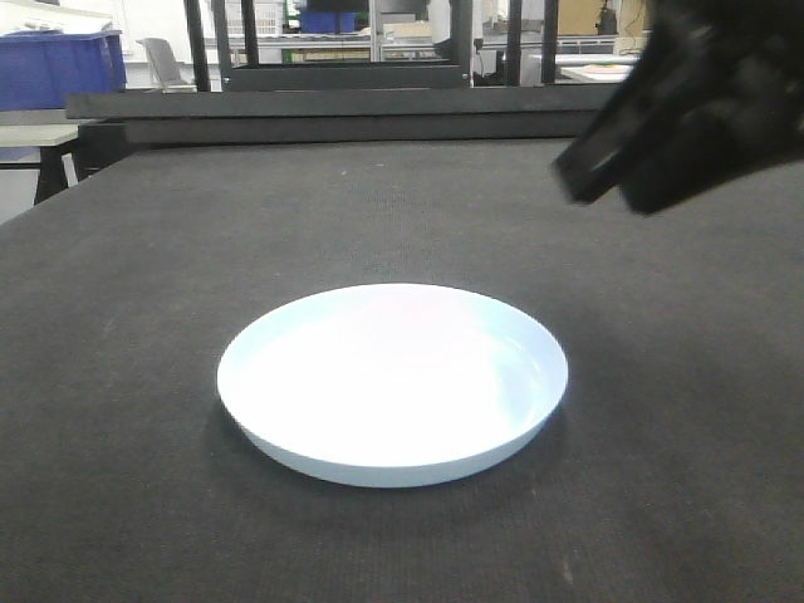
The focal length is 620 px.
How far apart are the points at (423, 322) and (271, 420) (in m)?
0.14
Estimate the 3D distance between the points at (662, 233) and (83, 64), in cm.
150.7
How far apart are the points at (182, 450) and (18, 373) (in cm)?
14.5
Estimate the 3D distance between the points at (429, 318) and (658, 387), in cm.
14.7
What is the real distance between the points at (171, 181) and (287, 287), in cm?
41.1
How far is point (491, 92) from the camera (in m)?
0.97
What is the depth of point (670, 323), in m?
0.42
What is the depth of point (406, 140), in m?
1.00
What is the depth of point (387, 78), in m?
1.74
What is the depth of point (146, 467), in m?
0.29
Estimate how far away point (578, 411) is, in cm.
32.2
